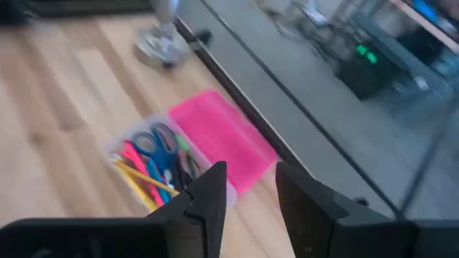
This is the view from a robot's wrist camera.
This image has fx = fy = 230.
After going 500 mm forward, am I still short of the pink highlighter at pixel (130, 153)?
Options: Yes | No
No

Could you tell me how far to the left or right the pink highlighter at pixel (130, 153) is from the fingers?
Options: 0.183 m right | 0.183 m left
0.183 m left

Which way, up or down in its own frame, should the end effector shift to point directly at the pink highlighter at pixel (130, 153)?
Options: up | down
down

